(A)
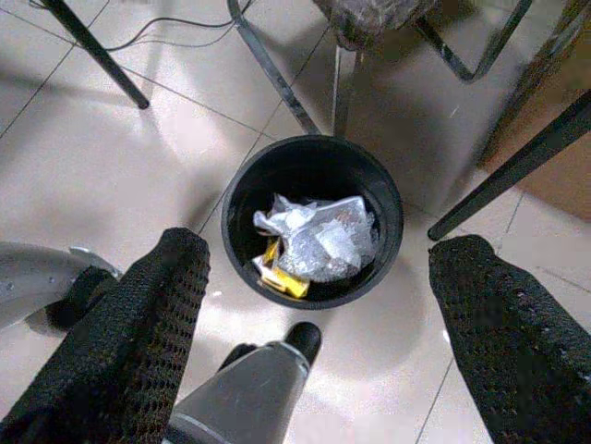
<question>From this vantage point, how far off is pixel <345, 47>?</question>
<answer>445 mm</answer>
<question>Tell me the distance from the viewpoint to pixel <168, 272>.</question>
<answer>77 mm</answer>
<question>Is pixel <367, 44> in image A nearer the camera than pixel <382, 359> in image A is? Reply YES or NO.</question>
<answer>YES</answer>
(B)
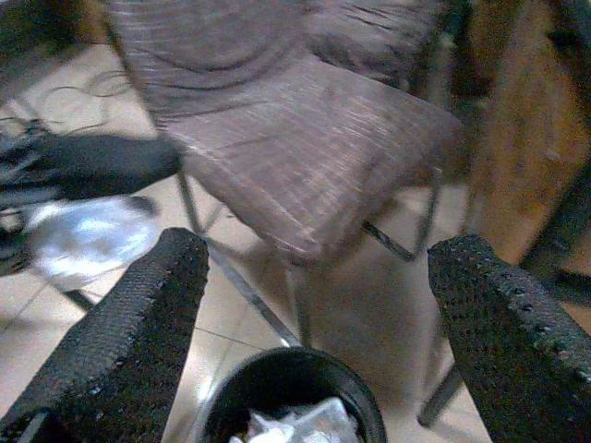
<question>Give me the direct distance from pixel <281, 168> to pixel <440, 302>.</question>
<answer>447 mm</answer>
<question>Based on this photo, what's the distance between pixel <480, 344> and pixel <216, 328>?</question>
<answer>811 mm</answer>
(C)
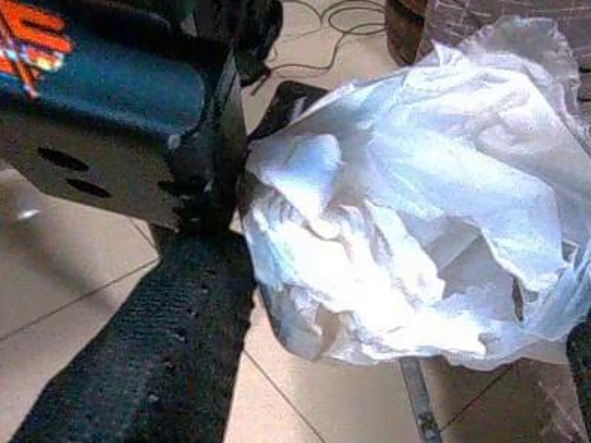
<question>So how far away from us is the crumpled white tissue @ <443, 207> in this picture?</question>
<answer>85 mm</answer>
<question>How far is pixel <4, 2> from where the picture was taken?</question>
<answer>72 mm</answer>
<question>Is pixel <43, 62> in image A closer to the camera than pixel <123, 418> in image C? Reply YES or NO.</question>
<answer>NO</answer>
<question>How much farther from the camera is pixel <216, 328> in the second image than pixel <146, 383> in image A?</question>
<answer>764 mm</answer>
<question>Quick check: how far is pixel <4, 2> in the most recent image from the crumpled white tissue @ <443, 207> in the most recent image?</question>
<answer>60 mm</answer>
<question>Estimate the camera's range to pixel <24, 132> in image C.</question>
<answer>79 mm</answer>
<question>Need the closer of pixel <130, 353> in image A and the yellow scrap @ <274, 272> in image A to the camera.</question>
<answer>pixel <130, 353> in image A</answer>
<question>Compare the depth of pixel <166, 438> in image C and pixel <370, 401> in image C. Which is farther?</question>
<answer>pixel <370, 401> in image C</answer>
